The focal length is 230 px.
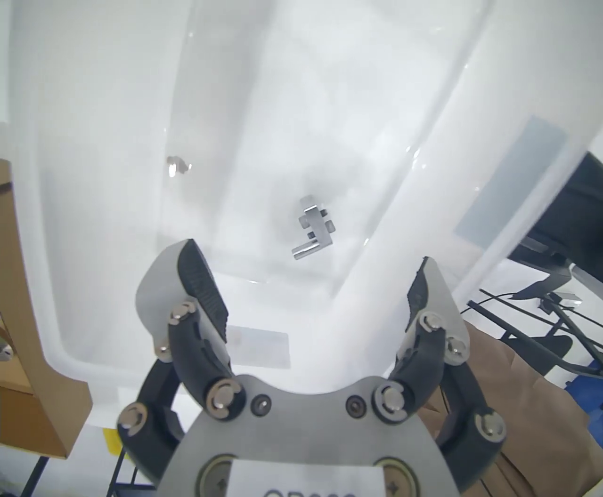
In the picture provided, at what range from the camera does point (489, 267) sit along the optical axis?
211mm

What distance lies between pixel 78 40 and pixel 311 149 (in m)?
0.170

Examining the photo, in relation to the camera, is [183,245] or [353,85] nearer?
[183,245]

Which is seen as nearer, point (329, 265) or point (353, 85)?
point (353, 85)

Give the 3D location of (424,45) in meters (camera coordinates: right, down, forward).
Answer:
(0.093, -0.143, 0.146)

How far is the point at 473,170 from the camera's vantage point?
0.607 ft

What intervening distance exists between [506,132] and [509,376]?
644 millimetres

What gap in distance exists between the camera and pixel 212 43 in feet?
0.450

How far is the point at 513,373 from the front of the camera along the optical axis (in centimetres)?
51.1

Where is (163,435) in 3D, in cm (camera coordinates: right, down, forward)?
(-3.8, 5.5, 6.3)

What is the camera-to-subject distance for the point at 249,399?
61 mm

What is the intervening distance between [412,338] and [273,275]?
0.156 metres

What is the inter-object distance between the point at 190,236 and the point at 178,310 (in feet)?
0.411

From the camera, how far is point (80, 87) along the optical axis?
13.9 cm

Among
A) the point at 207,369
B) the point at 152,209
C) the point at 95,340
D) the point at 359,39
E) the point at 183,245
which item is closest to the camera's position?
the point at 207,369

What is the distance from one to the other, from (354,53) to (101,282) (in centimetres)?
27.8

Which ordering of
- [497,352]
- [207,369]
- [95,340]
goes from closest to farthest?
[207,369] → [95,340] → [497,352]

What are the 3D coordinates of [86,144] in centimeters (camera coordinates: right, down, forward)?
(-14.8, -7.6, 15.4)

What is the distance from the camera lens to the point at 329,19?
132 mm

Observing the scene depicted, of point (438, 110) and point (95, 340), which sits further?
point (95, 340)

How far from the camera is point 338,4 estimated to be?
0.421 feet

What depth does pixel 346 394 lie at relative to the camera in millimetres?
61

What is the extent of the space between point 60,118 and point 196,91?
0.100 metres
